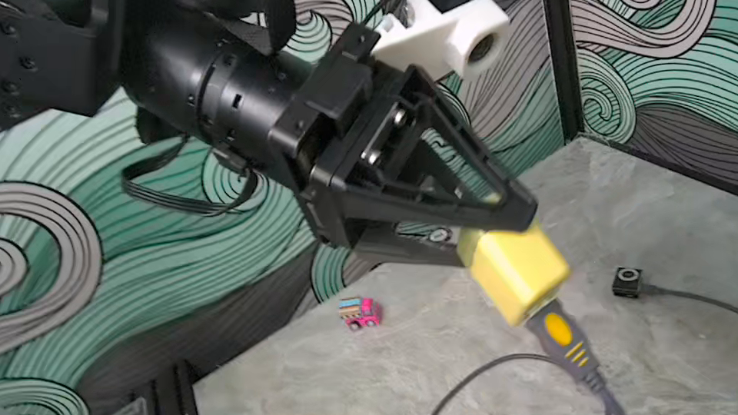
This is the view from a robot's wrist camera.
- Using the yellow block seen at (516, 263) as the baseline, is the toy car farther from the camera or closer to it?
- farther
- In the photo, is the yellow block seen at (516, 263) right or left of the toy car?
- right
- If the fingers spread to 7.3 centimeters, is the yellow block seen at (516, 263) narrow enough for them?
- yes
